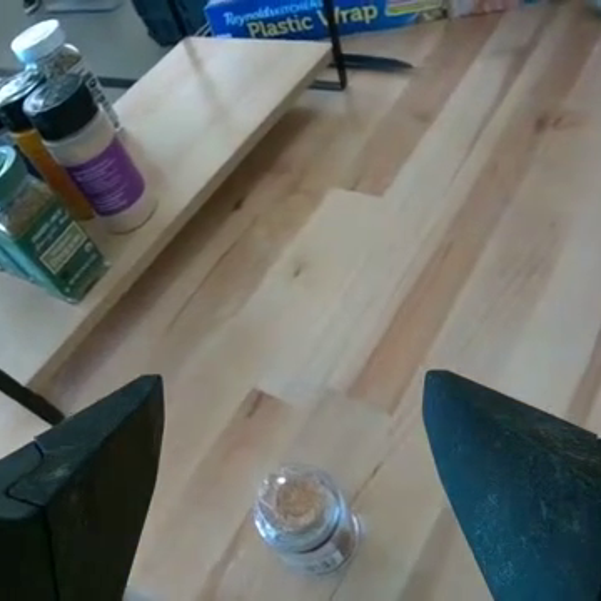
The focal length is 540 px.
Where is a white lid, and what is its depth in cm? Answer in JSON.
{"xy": [42, 39], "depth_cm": 43.7}
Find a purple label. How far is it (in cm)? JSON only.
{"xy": [109, 181], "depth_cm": 38.5}
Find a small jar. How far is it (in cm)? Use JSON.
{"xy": [24, 217], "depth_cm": 33.5}
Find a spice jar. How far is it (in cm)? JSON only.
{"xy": [306, 520], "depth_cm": 23.1}
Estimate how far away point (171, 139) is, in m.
0.482
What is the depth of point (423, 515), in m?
0.270
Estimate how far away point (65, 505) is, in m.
0.063
